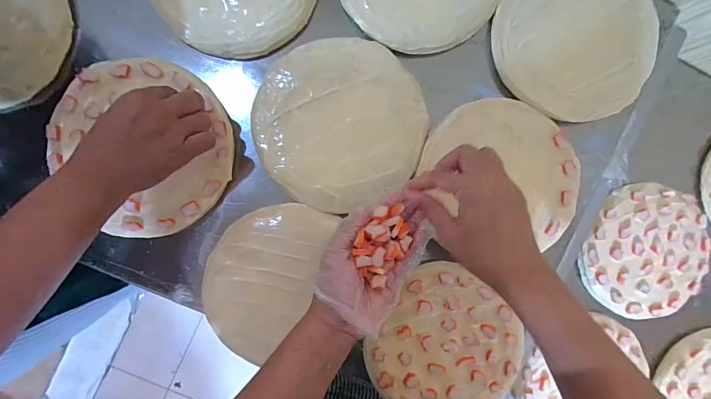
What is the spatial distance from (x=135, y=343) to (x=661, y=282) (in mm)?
1450

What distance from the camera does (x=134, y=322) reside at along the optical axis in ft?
4.043

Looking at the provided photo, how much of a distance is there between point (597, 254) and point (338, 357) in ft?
1.390

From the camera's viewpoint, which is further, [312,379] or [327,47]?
[327,47]

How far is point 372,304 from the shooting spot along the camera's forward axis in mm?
358

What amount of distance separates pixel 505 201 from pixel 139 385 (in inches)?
56.37

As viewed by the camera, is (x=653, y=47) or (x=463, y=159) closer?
(x=463, y=159)

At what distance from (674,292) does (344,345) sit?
525 millimetres

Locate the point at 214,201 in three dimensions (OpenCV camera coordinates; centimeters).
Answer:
(-16.6, 0.2, 42.2)

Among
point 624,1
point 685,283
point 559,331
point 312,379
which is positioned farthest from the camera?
point 685,283

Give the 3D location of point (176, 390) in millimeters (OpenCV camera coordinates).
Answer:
(-621, 664, 1241)

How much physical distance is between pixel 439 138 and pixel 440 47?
0.113m

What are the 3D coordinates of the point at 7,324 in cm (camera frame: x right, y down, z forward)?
(-26.6, 9.6, 27.4)

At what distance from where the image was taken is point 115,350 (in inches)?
48.49

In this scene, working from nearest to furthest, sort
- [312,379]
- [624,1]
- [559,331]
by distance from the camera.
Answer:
1. [559,331]
2. [312,379]
3. [624,1]

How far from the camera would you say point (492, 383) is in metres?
0.445

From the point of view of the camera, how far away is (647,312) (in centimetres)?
53.3

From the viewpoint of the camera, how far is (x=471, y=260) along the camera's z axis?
304 millimetres

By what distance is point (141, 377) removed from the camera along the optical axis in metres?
1.234

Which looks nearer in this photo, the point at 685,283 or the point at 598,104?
the point at 598,104

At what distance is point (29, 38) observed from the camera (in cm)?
40.7

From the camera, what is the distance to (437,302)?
441 mm

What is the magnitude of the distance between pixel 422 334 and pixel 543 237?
0.623 ft
